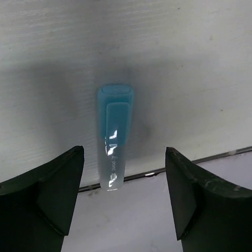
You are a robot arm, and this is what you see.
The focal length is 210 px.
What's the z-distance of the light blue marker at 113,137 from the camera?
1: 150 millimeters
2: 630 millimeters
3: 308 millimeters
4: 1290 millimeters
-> 1
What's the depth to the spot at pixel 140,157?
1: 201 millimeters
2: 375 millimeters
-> 1
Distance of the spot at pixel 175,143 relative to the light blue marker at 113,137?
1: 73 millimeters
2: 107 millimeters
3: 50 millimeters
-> 1
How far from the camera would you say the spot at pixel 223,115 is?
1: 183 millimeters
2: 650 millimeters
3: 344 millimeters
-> 1
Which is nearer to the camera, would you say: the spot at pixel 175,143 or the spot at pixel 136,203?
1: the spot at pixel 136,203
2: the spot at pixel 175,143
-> 2
